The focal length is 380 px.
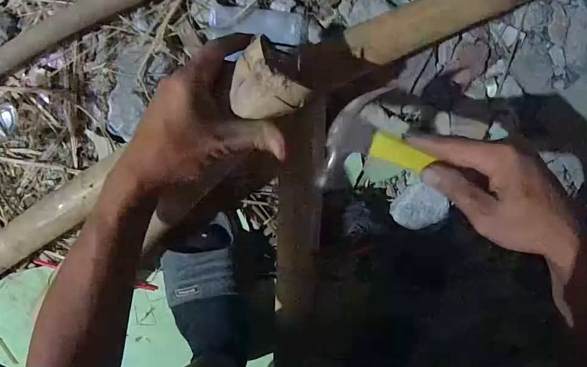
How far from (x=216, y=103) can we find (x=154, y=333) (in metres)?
0.427

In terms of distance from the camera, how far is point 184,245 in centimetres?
46.6

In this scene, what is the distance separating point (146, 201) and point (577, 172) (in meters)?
0.673

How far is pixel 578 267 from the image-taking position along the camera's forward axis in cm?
56.2

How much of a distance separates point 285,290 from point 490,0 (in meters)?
0.464

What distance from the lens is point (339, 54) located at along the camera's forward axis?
1.397 feet

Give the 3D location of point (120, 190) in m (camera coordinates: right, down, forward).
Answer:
(-0.129, 0.005, 0.260)

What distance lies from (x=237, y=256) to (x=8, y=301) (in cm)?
44.2

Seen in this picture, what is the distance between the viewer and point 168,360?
1.864 ft

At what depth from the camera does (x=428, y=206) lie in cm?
48.9

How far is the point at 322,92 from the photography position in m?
0.431

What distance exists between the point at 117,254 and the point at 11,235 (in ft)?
0.932

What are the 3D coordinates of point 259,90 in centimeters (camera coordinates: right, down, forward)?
(-2.7, -7.5, 29.6)

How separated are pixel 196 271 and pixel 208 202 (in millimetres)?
90

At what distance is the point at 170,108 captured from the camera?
0.892 feet

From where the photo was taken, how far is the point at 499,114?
0.478m

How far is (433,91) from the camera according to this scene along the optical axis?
458mm

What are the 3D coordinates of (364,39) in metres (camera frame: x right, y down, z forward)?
(0.077, -0.150, 0.370)
